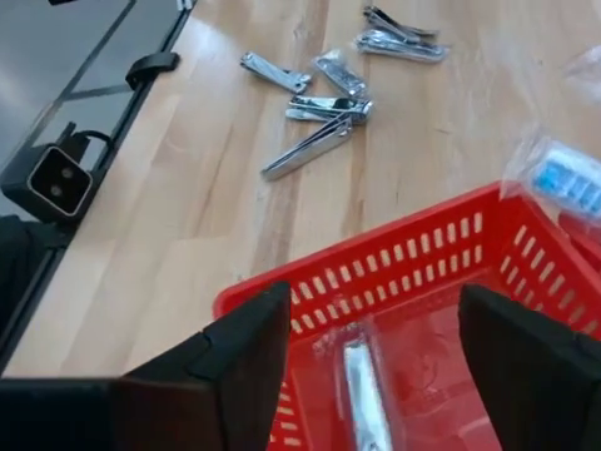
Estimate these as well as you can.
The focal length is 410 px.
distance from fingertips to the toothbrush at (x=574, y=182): 10 cm.
